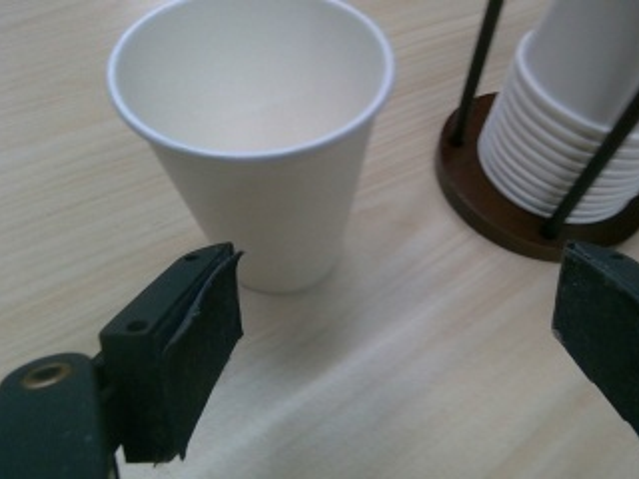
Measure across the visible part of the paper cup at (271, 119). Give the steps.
Real size ≈ 7.2 cm
Endpoints: (176, 188), (385, 38)
Apparent size = sqrt((385 - 176)^2 + (188 - 38)^2) = 257 px
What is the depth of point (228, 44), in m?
0.14
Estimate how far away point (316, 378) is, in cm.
16.0
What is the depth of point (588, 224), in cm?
19.7
